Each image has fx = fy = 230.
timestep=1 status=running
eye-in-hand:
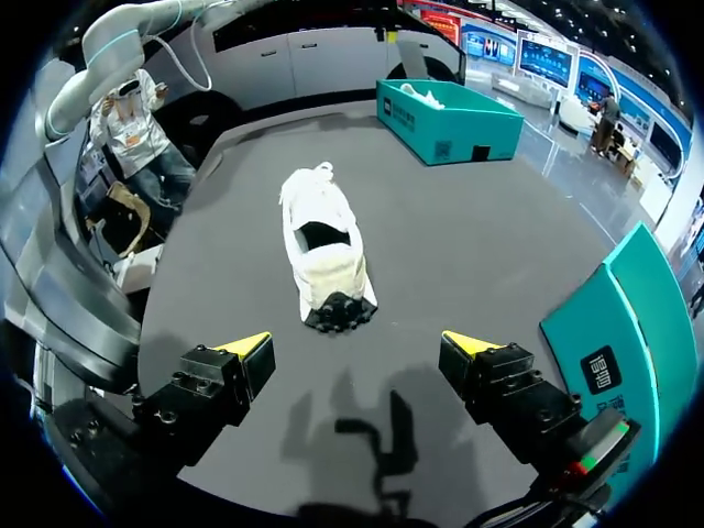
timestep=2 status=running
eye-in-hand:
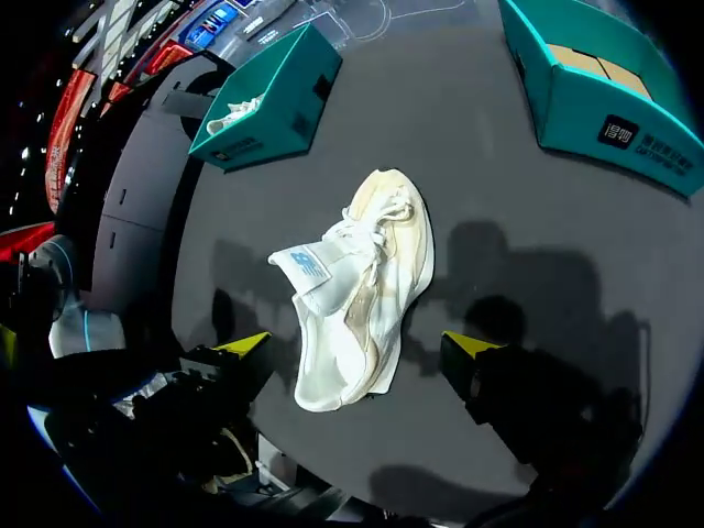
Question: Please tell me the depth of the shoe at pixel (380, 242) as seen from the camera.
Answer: about 8.9 inches

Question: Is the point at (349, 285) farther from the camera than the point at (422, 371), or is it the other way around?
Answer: the point at (422, 371)

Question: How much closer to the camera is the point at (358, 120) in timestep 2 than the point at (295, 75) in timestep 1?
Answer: 58.9 inches

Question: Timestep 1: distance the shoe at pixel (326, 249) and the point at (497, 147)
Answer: about 21.7 inches

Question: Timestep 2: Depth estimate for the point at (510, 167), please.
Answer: about 9.3 inches

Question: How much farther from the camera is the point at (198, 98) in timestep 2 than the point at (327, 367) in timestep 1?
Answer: 10.1 inches

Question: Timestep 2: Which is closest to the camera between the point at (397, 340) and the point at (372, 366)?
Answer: the point at (372, 366)

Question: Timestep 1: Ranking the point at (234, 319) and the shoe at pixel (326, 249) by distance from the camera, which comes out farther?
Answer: the point at (234, 319)

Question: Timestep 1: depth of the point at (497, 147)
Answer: about 18.8 inches

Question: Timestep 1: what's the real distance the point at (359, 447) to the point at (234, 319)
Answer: about 8.9 inches

